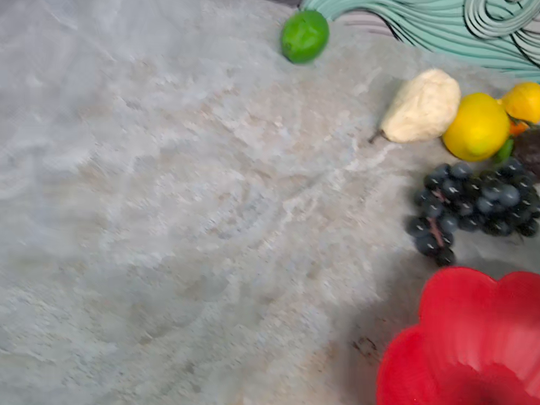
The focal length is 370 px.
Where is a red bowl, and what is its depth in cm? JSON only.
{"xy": [503, 345], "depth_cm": 31.1}
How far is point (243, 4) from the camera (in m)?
0.483
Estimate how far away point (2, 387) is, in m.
0.221
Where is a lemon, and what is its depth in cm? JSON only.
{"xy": [477, 133], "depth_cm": 41.7}
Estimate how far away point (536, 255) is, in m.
0.393
